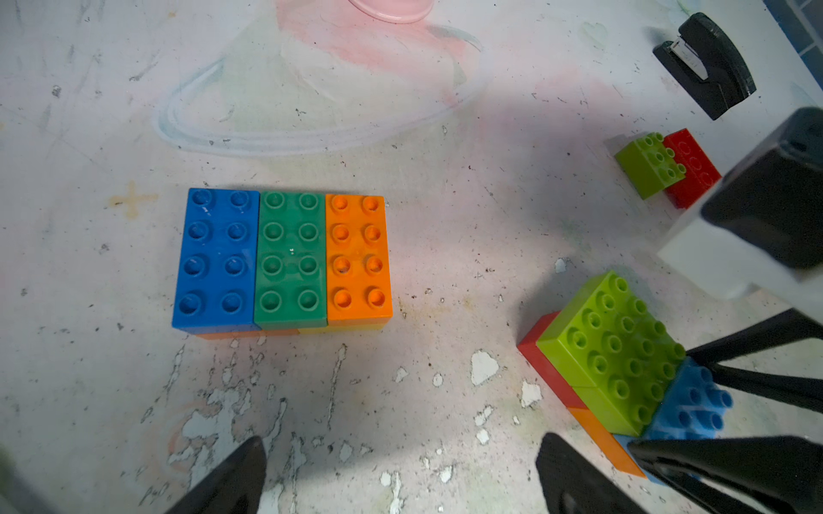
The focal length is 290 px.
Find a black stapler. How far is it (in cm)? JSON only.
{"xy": [707, 63], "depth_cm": 30.4}
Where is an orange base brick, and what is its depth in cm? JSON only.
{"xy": [605, 441], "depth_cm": 17.2}
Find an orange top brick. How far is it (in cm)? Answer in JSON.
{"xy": [358, 258], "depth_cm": 14.7}
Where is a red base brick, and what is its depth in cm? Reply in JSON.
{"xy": [541, 356], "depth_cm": 17.4}
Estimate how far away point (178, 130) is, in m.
0.19
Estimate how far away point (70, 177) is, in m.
0.17
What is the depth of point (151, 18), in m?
0.21
